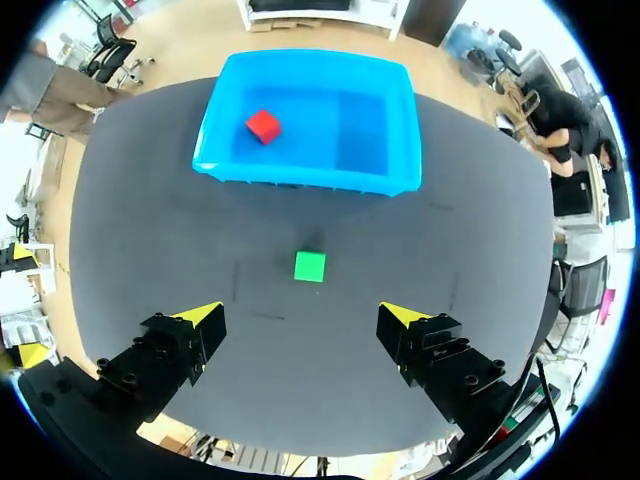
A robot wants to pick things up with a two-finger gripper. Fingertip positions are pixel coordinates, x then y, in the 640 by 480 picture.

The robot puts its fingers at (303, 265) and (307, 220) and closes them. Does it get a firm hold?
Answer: No

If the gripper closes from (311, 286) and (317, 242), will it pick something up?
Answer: Yes

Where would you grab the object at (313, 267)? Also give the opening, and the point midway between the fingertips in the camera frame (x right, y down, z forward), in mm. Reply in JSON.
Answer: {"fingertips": [[287, 261], [332, 266]], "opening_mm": 51, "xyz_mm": [2, 36, 241]}

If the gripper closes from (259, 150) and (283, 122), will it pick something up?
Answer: Yes

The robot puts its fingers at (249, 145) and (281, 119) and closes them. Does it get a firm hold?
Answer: Yes

